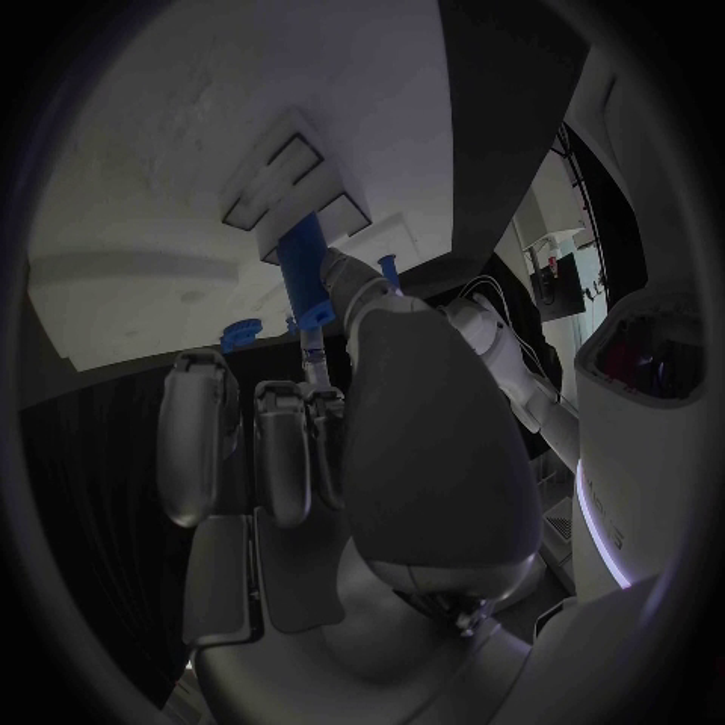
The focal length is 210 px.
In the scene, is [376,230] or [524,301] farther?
[524,301]

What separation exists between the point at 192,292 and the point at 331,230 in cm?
11.2

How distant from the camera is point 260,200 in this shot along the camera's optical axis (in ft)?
0.266

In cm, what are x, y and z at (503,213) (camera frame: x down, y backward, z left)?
(-14.8, -19.0, -18.4)

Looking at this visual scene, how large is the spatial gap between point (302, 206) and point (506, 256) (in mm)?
1516

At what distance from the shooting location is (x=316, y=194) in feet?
0.287

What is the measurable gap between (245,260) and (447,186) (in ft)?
0.550

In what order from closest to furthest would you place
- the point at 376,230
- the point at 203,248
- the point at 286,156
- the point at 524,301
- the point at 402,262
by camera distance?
the point at 286,156 → the point at 203,248 → the point at 376,230 → the point at 402,262 → the point at 524,301

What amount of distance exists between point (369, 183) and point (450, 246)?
0.202 m

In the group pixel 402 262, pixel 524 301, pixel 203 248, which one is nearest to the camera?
pixel 203 248

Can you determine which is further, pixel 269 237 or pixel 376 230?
pixel 376 230

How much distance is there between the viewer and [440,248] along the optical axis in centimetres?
25.4

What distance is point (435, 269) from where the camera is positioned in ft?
1.190

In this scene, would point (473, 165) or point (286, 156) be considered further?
point (473, 165)

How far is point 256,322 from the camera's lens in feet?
0.912

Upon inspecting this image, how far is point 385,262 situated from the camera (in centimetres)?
21.2

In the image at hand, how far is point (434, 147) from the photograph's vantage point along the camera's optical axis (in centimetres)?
9.1

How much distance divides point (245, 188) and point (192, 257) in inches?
2.82

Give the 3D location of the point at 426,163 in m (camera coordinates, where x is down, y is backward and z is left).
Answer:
(-0.102, -0.104, -0.045)

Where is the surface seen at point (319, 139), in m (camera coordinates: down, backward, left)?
(-0.081, -0.071, 0.017)

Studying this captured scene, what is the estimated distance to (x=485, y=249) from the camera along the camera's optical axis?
31.3 cm

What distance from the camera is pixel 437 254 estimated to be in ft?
0.907

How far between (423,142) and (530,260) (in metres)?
1.662
